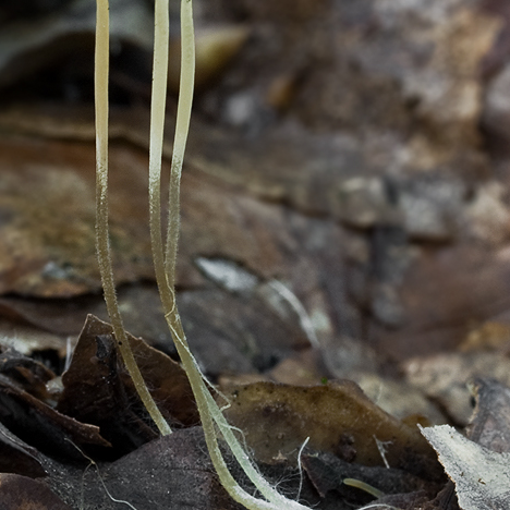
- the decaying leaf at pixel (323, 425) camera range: 12.3 cm
